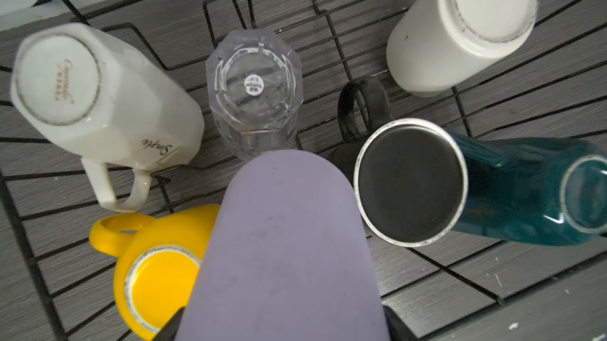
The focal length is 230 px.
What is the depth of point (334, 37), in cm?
26.6
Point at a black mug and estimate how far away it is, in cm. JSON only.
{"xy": [404, 166], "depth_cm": 15.5}
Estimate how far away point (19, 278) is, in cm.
25.3
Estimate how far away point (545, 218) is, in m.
0.151
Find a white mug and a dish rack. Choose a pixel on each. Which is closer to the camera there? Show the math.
White mug: pixel (91, 94), depth ~ 12.5 cm
Dish rack: pixel (323, 13), depth ~ 26.5 cm
Compare the depths: 12.5 < 26.5
Closer: white mug
